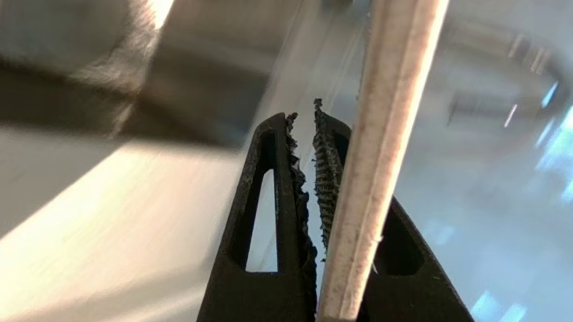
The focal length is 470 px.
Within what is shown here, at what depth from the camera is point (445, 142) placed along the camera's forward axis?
2.132ft

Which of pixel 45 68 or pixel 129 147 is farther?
pixel 45 68

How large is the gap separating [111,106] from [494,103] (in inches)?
19.62

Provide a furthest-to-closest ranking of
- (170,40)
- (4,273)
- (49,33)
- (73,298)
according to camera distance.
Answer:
(170,40)
(49,33)
(73,298)
(4,273)

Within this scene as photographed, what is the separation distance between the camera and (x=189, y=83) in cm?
64.8

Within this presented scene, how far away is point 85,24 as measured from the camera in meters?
0.570

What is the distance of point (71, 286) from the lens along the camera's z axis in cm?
42.0

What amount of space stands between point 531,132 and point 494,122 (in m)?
0.046

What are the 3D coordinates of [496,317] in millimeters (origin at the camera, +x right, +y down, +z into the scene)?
(262, 197, 616)

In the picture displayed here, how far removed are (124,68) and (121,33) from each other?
0.050 m

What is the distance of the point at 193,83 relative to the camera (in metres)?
0.646

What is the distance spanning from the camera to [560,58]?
621 millimetres

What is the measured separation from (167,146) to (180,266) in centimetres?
18.8

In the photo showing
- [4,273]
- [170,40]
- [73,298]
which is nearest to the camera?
[4,273]

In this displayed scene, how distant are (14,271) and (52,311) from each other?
0.073 metres

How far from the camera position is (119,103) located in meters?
0.615

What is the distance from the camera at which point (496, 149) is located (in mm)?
631

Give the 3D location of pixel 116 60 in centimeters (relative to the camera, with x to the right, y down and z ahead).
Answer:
(-23.5, -13.8, 63.2)

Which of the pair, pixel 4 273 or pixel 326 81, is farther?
pixel 326 81

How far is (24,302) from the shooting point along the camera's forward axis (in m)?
0.377

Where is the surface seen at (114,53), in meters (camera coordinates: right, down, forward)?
(-0.236, -0.147, 0.629)

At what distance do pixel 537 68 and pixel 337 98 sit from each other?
0.258 m

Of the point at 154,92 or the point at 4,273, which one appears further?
the point at 154,92
